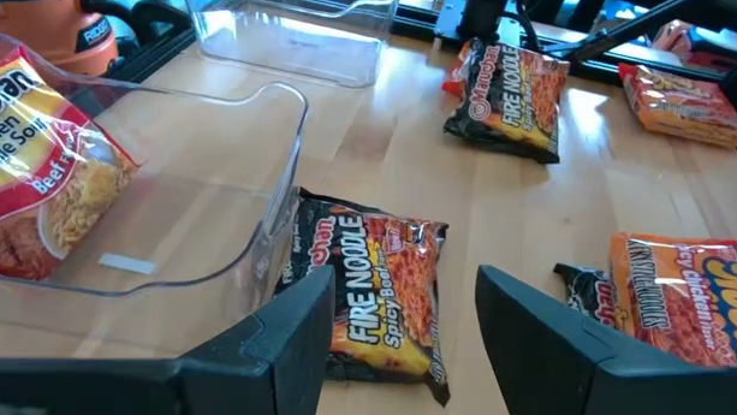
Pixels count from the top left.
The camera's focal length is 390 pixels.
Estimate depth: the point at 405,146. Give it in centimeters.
About 41.8 cm.
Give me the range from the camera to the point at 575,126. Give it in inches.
I'd estimate 19.0 in.
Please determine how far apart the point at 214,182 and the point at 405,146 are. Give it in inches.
Around 7.7 in, point to point.
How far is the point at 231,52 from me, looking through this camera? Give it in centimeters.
The point at 231,52 sits about 49.8 cm away.
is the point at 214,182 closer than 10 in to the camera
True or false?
false
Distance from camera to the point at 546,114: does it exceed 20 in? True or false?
false
